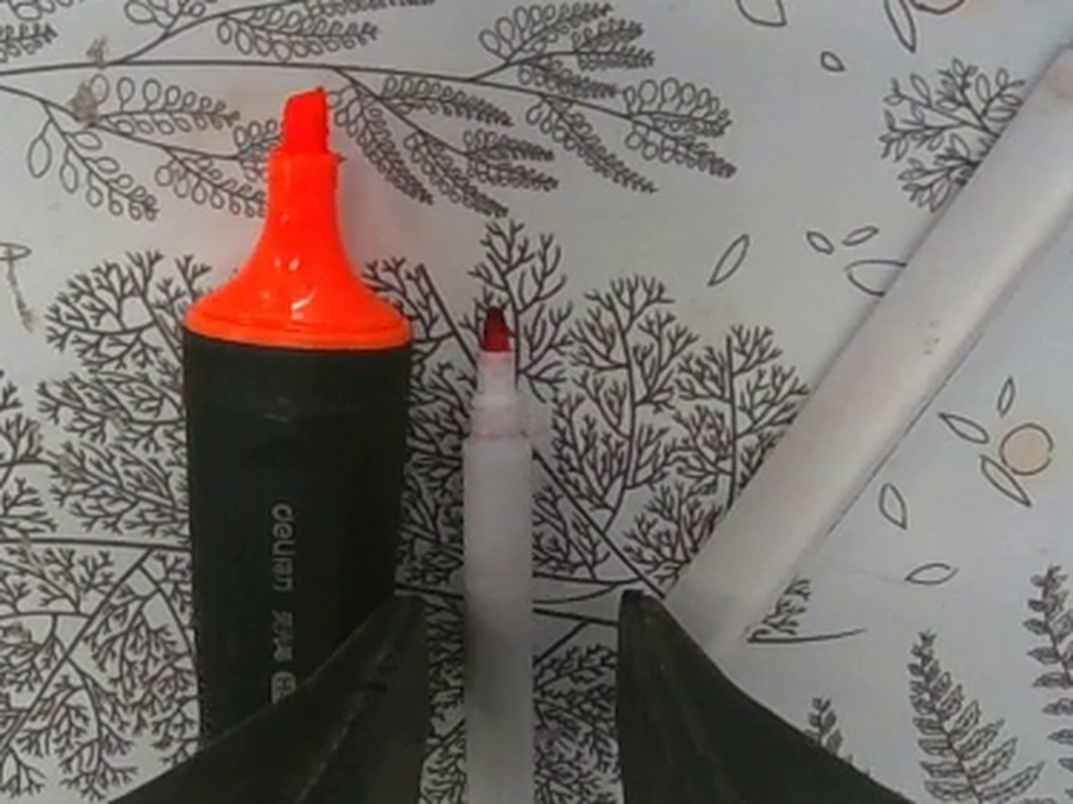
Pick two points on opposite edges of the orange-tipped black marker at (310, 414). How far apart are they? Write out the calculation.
True span: about 2.6 cm
Edges: (187, 414), (404, 414)
Span in pixels = 404 - 187 = 217 px
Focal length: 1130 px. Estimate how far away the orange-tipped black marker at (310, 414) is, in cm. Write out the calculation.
Distance = focal length * true span / span in pixels = 1130 * 2.6 / 217 = 13.5 cm
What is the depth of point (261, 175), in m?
0.138
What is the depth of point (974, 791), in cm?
17.1
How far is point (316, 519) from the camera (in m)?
0.138
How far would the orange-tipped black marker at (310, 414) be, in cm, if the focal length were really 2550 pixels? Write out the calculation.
Distance = focal length * true span / span in pixels = 2550 * 2.6 / 217 = 30.6 cm
